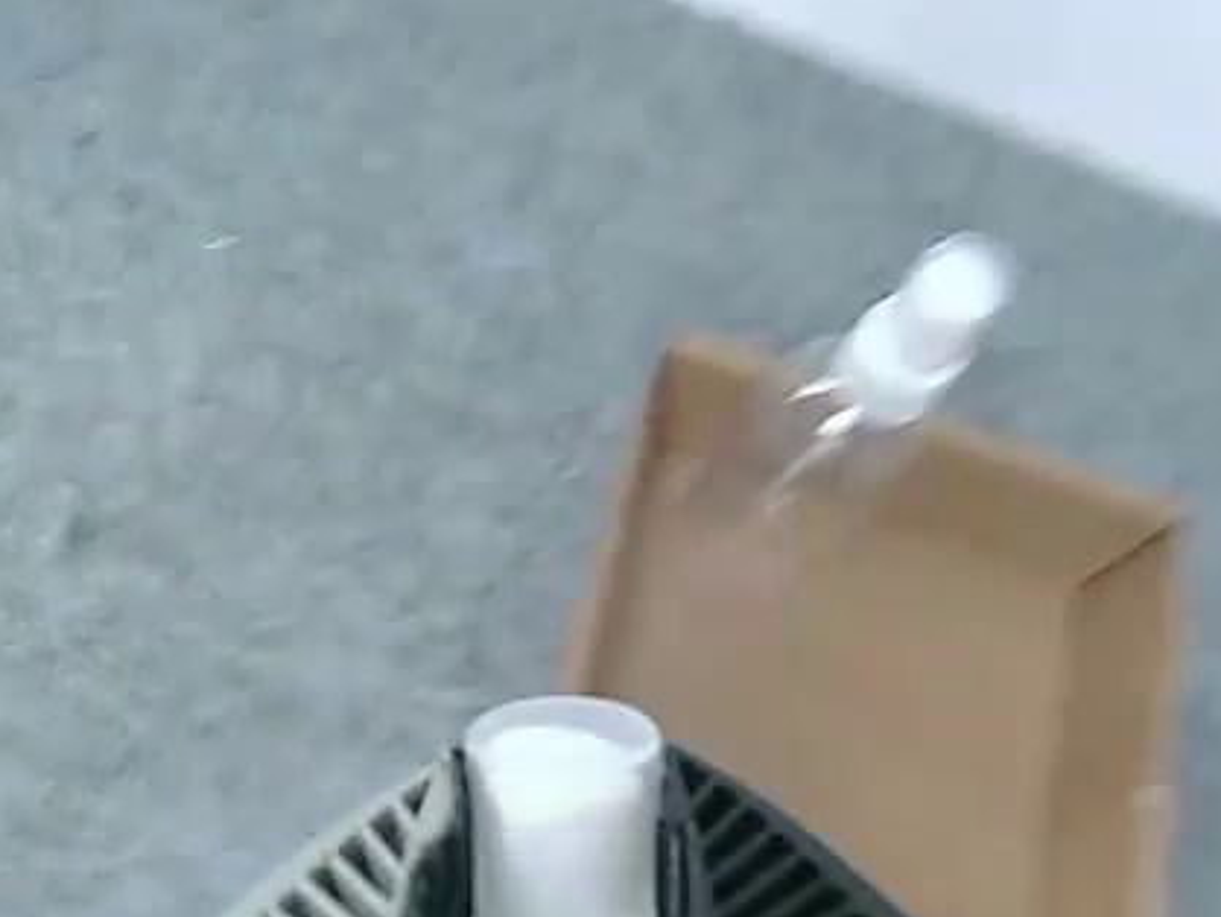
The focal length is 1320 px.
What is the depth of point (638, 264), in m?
0.360
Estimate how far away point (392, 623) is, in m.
0.319
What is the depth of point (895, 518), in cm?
34.5
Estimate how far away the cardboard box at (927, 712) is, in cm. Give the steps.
Actual size ~ 15.4 cm
Edge pixels: (592, 594), (1168, 797)
Size in pixels = sqrt((1168 - 592)**2 + (797 - 594)**2) = 611 px
Depth = focal length * actual size / size in pixels = 1320 * 15.4 / 611 = 33.3 cm
